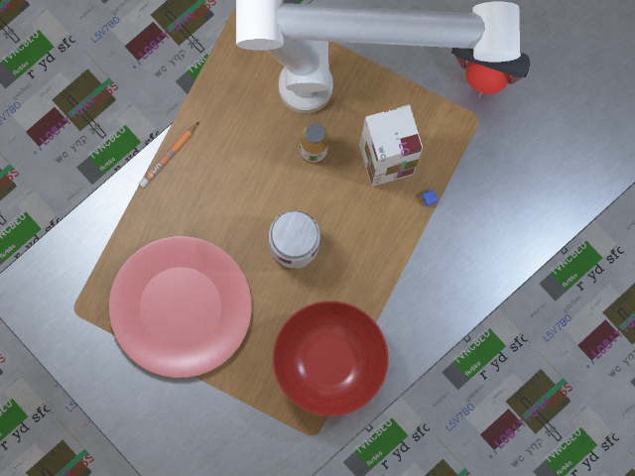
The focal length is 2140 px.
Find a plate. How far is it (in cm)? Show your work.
Position in the image: (180, 306)
Opposite edges: (130, 357), (230, 256)
Size in the image = sqrt((230 - 130)^2 + (357 - 256)^2) = 142 px
True size: about 22.6 cm
Depth = focal length * true size / size in the image = 2140 * 22.6 / 142 = 340.6 cm
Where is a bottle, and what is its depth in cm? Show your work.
Position in the image: (314, 144)
Opposite edges: (300, 143), (327, 143)
Size in the image = 327 - 300 = 27 px
True size: about 4.4 cm
Depth = focal length * true size / size in the image = 2140 * 4.4 / 27 = 348.7 cm
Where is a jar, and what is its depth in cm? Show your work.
Position in the image: (294, 239)
Opposite edges: (269, 239), (318, 239)
Size in the image = 318 - 269 = 49 px
True size: about 7.7 cm
Depth = focal length * true size / size in the image = 2140 * 7.7 / 49 = 336.3 cm
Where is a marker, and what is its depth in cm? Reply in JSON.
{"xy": [167, 156], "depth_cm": 346.3}
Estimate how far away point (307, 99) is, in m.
3.46
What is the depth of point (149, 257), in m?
3.44
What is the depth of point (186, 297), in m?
3.44
